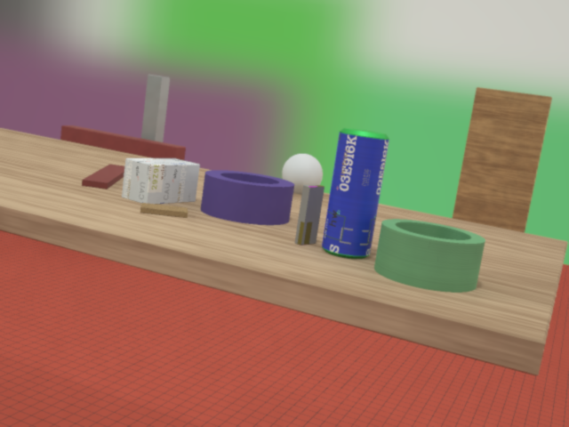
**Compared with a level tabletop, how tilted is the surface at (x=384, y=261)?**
~90 degrees.

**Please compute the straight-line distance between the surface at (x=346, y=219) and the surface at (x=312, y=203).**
~5cm.

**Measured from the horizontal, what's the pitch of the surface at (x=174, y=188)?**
~90 degrees.

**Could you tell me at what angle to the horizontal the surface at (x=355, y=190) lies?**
~90 degrees.

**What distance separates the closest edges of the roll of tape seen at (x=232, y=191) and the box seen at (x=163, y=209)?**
~3cm.

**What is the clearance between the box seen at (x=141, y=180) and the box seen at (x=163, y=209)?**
~3cm.

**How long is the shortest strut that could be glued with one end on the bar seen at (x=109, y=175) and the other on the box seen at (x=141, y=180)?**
~5cm.

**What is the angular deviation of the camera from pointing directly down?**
~80 degrees.

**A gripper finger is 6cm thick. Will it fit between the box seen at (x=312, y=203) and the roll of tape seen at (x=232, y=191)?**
Yep.

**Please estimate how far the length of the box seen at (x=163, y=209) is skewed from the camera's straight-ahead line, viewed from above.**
~80 degrees.

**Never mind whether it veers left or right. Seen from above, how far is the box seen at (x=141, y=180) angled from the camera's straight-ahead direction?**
~34 degrees.

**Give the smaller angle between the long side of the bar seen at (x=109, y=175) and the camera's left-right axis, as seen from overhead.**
~87 degrees.

